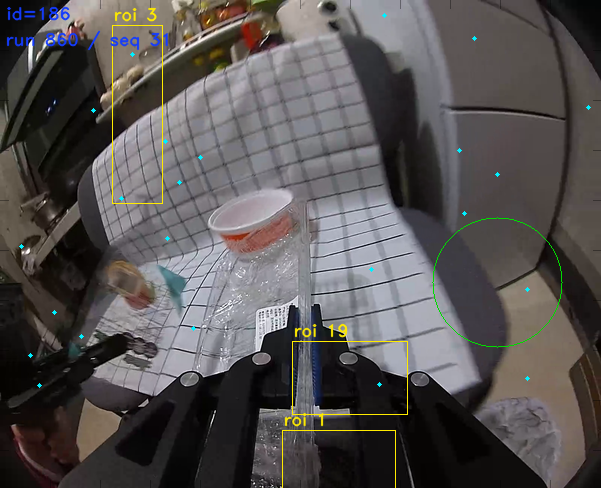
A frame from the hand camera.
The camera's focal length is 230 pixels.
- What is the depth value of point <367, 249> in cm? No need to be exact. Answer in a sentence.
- Relative to the camera, point <367, 249> sits at a depth of 31 cm.
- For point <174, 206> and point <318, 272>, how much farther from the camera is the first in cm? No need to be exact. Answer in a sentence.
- The additional distance from the camera to point <174, 206>, beyond point <318, 272>, is 12 cm.
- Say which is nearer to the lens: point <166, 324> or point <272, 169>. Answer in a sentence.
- Depth-wise, of point <166, 324> and point <272, 169>, the nearer is point <166, 324>.
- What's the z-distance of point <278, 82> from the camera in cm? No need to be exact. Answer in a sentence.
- The distance between the lens and point <278, 82> is 32 cm.
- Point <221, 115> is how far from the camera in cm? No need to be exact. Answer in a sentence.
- Relative to the camera, point <221, 115> sits at a depth of 35 cm.
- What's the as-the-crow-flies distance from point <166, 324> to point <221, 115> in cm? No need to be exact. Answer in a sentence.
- In the real scene, point <166, 324> and point <221, 115> are separated by 37 cm, point to point.
